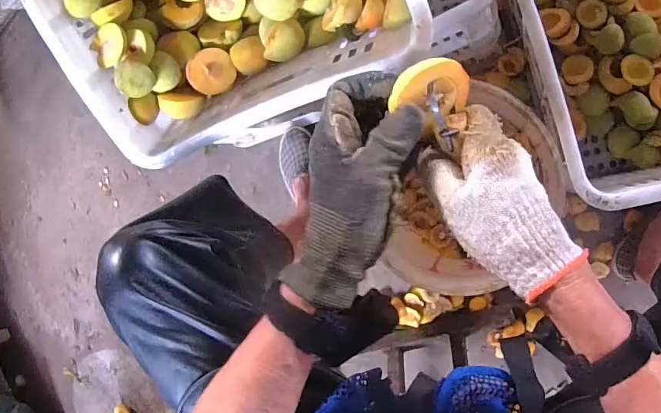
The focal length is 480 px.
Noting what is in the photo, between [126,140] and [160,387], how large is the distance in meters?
0.262

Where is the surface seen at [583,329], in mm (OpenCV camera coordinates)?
(151, 73, 251)

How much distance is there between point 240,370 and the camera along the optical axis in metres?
0.319

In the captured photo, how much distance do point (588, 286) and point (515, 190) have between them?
76 millimetres

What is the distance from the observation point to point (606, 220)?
0.660m

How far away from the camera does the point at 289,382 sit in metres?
0.324

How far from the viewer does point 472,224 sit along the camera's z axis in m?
0.283

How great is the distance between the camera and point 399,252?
605 mm

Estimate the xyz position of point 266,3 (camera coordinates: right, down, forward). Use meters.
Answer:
(-0.072, -0.211, 0.464)

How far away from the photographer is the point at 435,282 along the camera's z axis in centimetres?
56.0

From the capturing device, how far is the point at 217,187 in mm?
611

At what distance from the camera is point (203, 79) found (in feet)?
1.682

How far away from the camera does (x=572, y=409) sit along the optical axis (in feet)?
1.134

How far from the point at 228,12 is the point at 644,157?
582mm

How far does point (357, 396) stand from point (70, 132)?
3.286ft

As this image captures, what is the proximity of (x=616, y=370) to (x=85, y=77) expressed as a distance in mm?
552

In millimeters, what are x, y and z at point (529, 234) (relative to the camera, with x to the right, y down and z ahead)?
(118, 16, 266)

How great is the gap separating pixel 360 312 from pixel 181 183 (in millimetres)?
649
